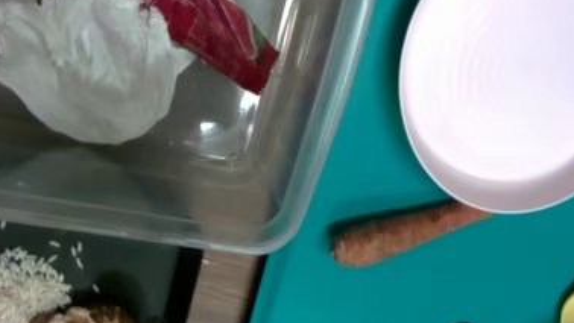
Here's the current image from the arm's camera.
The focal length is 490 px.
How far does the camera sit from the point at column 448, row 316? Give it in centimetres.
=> ~36.5 cm
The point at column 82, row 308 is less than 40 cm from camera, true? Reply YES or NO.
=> YES
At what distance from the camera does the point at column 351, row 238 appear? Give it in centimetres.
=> ~30.8 cm
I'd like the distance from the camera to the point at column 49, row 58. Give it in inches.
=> ~9.2 in
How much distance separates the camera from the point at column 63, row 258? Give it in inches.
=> ~11.8 in
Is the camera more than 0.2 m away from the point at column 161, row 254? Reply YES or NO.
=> YES
